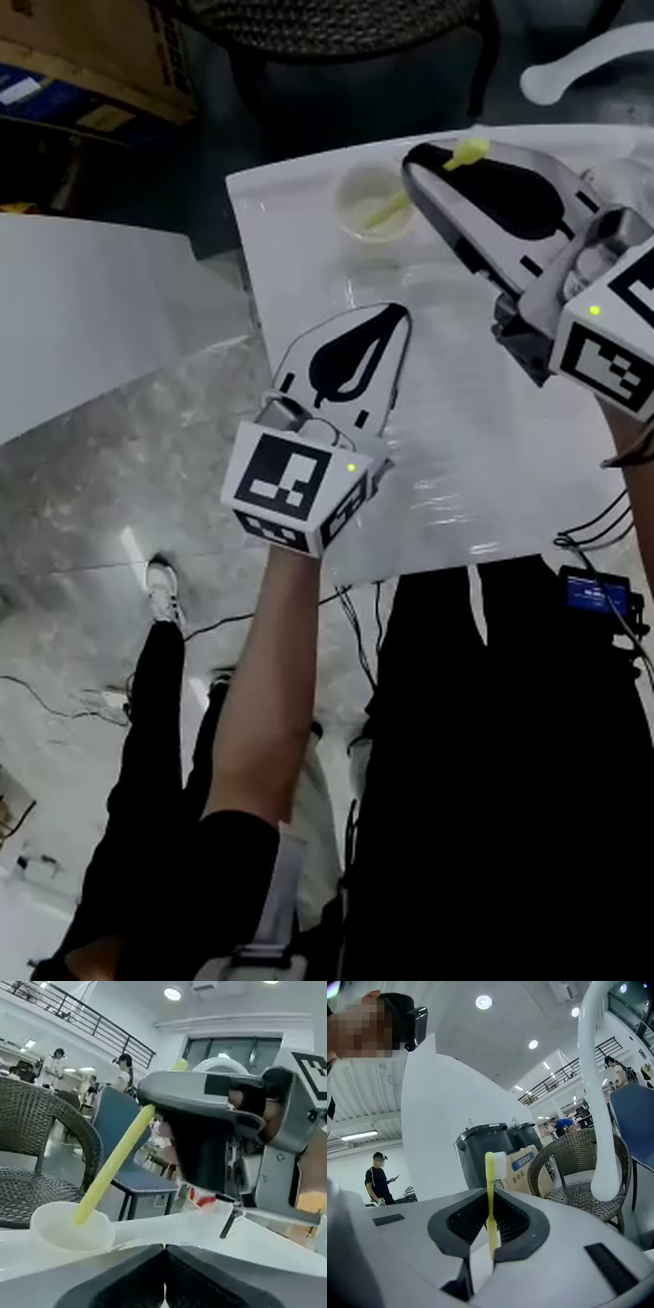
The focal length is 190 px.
**Question:** How far is the point at column 89, row 1288 located from the small round white cup located at column 44, row 1226? Answer in metres.
**Answer:** 0.14

**Question:** Estimate depth: the small round white cup located at column 44, row 1226. Answer in metres.
**Answer:** 0.17

**Question:** please estimate depth for the dark wicker chair located at column 4, row 1151
Answer in metres.
**Answer:** 0.58

**Question:** Find the distance between the point at column 269, row 1122 and the camera. Answer in metres.
**Answer:** 0.15

